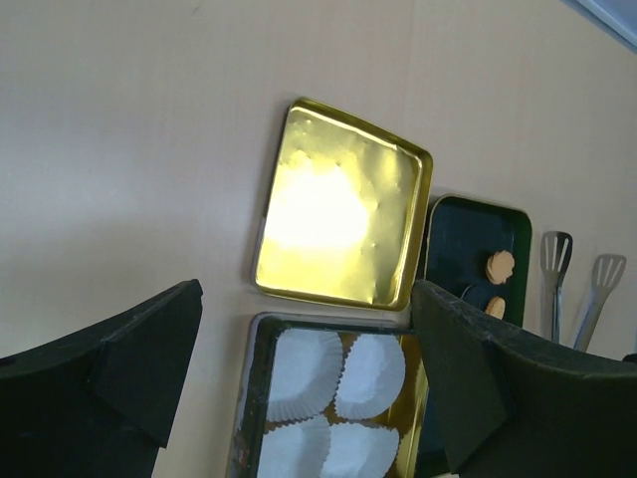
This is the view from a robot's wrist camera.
Would a hand coming straight in from the right edge of the frame pass the paper cup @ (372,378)'s horizontal position before reaching the tan cookie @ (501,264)'s?
=> no
Suppose the image were accidentally flipped horizontally. Would the tan cookie then show up to the right or left of the paper cup?
=> left
If paint floods the photo upward from the bottom, does the tan cookie stay clear of it longer than the paper cup?
=> yes
